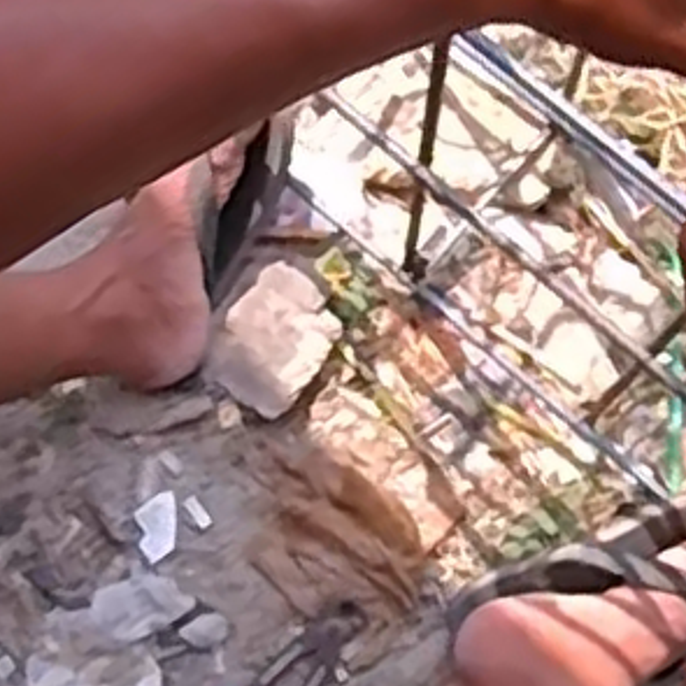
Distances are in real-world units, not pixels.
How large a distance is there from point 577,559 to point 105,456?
0.349 m

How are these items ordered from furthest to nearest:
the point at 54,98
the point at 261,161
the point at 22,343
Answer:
1. the point at 261,161
2. the point at 22,343
3. the point at 54,98

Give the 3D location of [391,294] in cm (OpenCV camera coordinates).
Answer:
(3.8, -3.8, 100.0)

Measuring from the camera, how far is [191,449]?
3.209 ft

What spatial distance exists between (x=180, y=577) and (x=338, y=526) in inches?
4.70

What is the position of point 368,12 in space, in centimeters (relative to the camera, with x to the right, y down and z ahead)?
(0.7, -9.5, 37.1)

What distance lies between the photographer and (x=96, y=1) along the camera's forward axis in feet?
1.170

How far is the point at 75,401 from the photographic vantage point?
987 mm

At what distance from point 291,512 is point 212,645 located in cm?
10.8

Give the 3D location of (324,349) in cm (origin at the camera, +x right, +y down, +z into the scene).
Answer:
(-1.3, 0.5, 97.4)

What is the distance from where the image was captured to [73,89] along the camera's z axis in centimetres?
35.3

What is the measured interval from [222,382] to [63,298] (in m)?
0.158

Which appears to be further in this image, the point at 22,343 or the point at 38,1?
the point at 22,343

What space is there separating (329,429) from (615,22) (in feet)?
2.070

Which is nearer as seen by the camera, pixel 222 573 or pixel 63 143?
pixel 63 143

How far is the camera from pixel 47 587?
3.085 ft

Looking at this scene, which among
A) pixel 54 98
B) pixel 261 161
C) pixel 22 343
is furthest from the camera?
pixel 261 161

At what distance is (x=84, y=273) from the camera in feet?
2.889

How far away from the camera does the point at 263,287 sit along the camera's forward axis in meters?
0.992

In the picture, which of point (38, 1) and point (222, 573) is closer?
point (38, 1)

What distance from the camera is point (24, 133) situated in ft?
1.159

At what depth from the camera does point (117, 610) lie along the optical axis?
92.4 centimetres

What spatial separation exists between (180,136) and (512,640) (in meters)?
0.561
